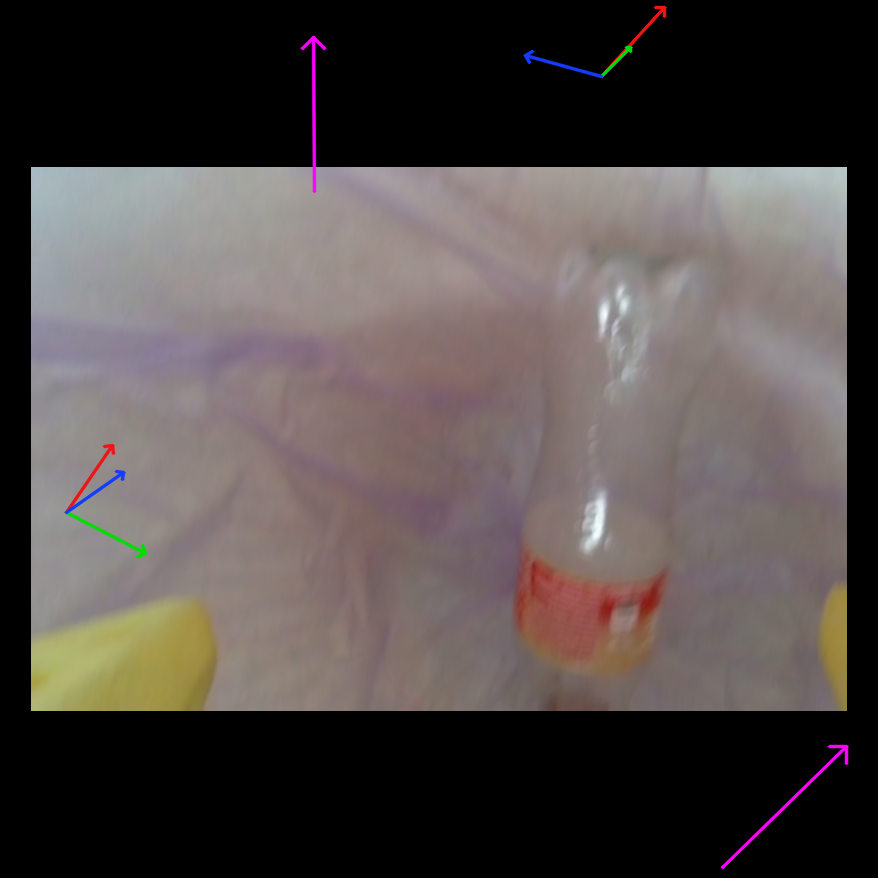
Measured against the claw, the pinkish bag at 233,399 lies left.
